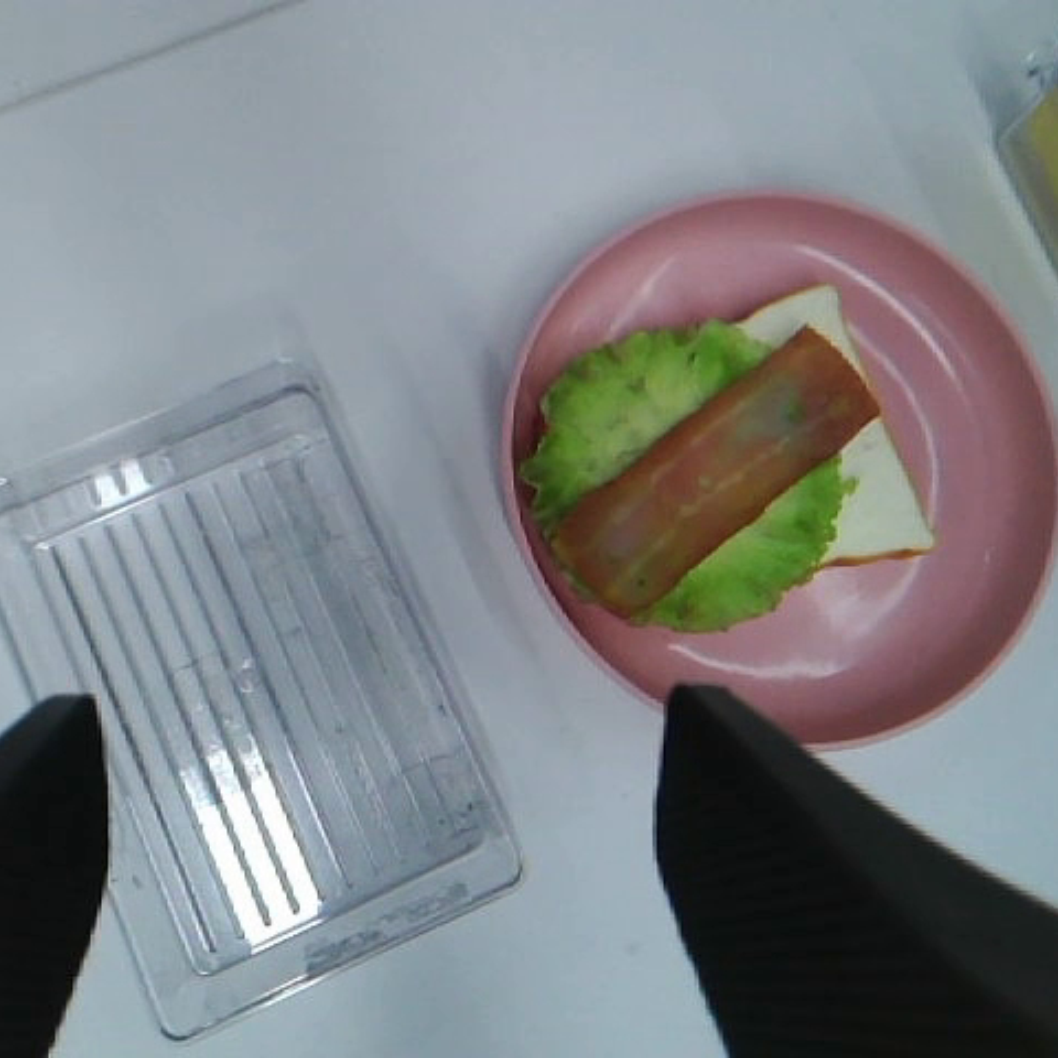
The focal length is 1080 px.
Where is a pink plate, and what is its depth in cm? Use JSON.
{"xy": [871, 649], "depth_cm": 42.1}
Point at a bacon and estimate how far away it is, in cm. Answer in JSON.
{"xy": [715, 472], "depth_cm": 39.6}
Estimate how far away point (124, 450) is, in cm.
42.9
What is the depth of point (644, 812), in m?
0.417
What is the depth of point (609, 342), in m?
0.435
